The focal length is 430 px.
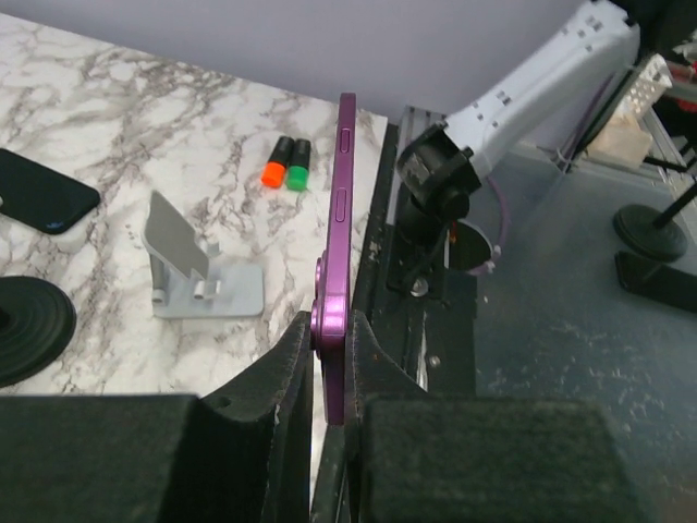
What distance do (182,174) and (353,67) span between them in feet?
1.16

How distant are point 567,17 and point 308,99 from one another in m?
0.42

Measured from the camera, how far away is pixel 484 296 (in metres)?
0.53

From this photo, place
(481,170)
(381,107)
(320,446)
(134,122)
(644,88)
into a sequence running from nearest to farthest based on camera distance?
1. (320,446)
2. (481,170)
3. (134,122)
4. (381,107)
5. (644,88)

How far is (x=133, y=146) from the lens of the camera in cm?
57.7

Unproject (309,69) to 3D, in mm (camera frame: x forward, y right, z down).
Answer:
(732, -73, -340)

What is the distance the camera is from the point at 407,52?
69.2 cm

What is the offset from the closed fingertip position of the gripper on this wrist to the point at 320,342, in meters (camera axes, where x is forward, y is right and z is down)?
(-0.028, -0.002, 0.003)

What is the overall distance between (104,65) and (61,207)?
33.0 cm

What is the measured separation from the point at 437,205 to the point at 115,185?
39.4cm

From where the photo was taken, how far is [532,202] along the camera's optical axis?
673mm

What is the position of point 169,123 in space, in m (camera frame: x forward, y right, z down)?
(0.622, -0.268, -0.210)

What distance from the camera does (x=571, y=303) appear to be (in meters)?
0.56

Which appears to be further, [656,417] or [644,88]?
[644,88]

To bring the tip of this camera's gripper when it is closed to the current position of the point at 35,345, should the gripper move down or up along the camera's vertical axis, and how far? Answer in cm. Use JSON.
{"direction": "down", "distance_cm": 5.2}

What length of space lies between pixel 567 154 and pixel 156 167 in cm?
66.4

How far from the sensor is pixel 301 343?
0.360 ft

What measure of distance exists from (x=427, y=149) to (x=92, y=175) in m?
0.41

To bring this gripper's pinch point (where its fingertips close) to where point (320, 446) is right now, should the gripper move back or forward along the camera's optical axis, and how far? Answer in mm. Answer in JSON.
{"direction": "back", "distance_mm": 36}

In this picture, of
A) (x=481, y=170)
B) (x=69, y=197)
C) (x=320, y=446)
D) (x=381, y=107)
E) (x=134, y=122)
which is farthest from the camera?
(x=381, y=107)

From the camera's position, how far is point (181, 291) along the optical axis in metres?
0.45

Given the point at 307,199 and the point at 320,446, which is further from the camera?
the point at 307,199

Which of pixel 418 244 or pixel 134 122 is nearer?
pixel 418 244

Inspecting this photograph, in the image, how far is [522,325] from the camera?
516 mm

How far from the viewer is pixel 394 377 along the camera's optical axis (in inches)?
3.48

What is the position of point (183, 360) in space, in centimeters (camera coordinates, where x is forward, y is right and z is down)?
(41.0, -16.3, 9.0)

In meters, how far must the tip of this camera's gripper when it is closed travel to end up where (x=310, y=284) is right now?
0.35
